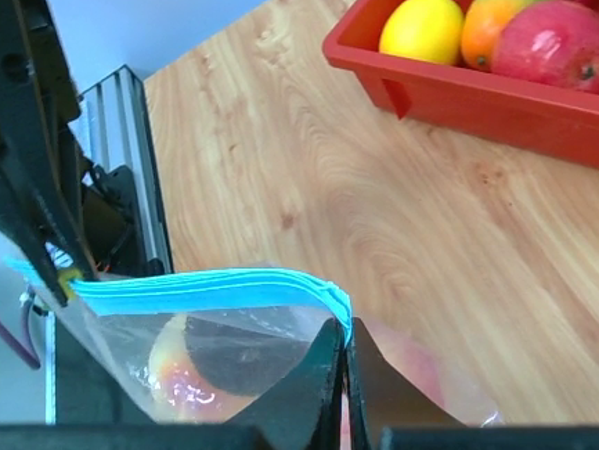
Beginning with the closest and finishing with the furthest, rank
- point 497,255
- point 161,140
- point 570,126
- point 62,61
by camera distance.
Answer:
point 62,61, point 570,126, point 497,255, point 161,140

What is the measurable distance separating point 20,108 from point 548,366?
288 millimetres

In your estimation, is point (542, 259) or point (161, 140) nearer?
point (542, 259)

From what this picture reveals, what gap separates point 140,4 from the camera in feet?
2.317

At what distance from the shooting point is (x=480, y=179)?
39.3 centimetres

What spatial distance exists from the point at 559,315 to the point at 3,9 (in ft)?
1.008

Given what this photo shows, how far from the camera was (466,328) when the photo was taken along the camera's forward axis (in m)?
0.334

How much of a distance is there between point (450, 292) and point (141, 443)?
34.1cm

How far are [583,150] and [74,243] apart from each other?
0.305 m

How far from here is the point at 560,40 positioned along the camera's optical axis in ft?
1.083

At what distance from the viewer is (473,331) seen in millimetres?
331

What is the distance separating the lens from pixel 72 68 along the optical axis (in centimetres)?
74.6

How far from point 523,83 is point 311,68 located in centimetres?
28.6

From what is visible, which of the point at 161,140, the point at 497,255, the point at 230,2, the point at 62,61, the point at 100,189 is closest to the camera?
the point at 62,61

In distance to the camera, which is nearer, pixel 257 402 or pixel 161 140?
pixel 257 402

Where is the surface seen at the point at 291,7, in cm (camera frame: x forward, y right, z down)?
(65.4, -0.8, -25.6)

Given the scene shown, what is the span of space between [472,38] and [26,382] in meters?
0.485

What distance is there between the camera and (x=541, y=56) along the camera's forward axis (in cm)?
33.4

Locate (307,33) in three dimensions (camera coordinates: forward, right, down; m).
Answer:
(0.606, 0.011, -0.209)

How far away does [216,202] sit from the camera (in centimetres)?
52.1

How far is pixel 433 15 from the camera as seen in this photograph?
0.421 metres

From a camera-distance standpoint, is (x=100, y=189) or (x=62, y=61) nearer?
(x=62, y=61)

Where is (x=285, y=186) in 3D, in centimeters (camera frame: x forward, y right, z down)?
(48.9, -1.1, -3.4)
